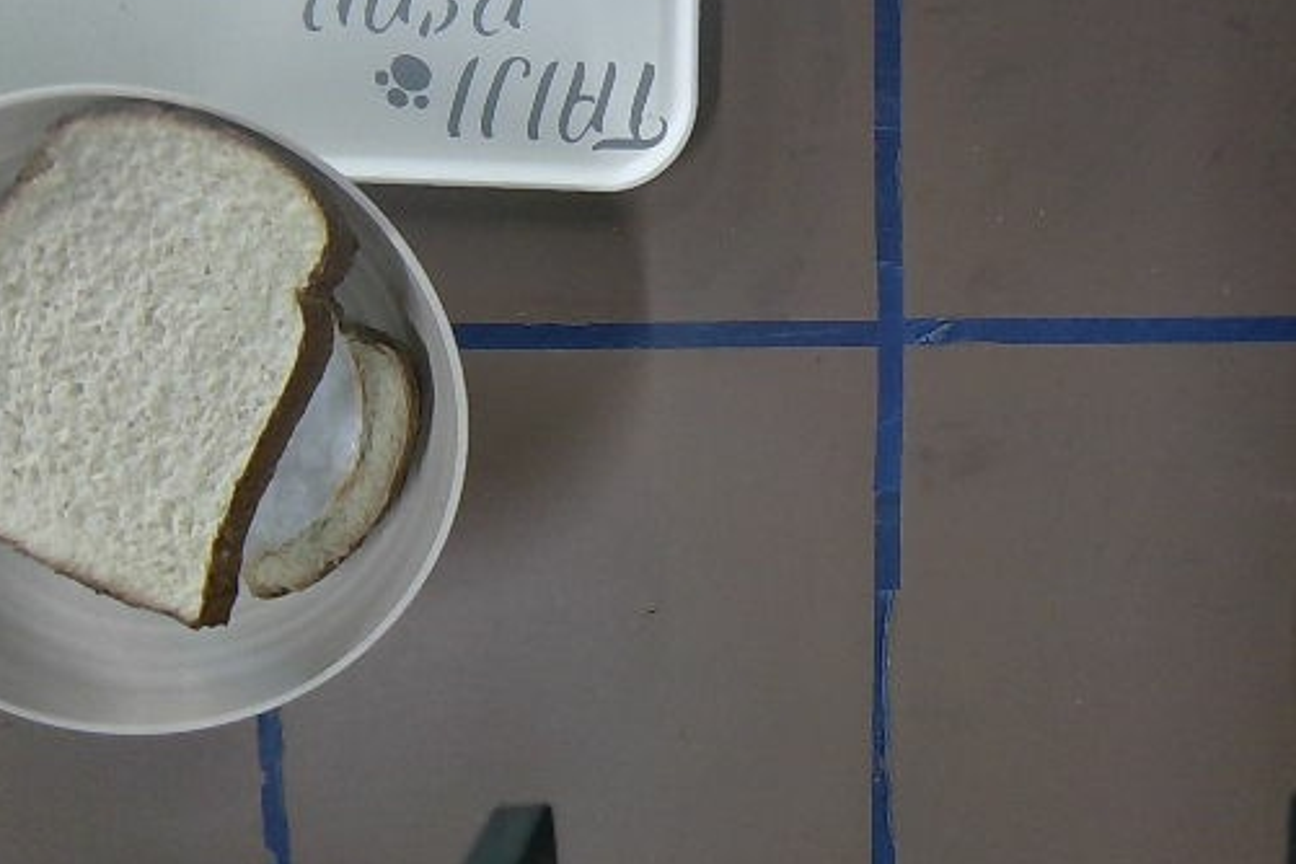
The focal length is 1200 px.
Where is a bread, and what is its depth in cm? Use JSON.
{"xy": [174, 252], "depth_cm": 33.4}
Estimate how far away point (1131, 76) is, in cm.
44.8
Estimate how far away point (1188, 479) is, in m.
0.47
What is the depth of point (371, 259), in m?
0.41
